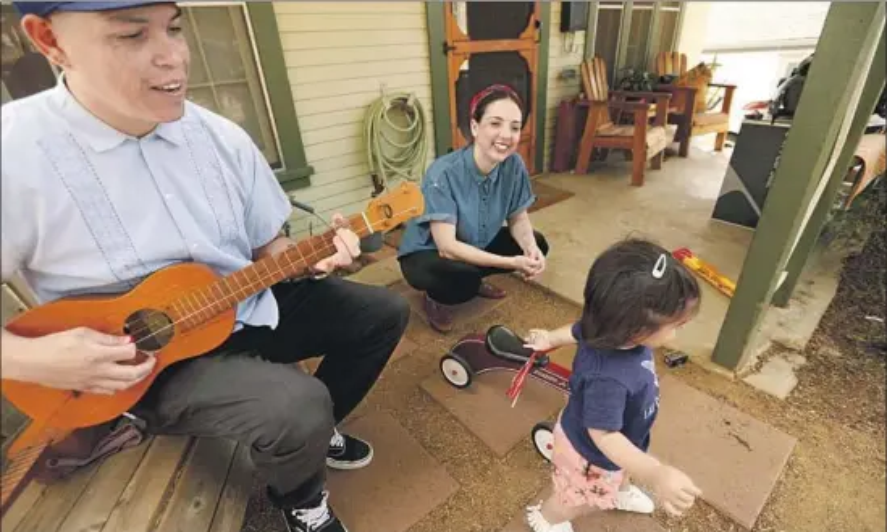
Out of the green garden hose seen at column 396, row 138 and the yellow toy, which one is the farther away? The green garden hose.
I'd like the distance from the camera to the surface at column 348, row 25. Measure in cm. ~206 cm.
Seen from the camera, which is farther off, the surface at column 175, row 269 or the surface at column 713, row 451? The surface at column 713, row 451.
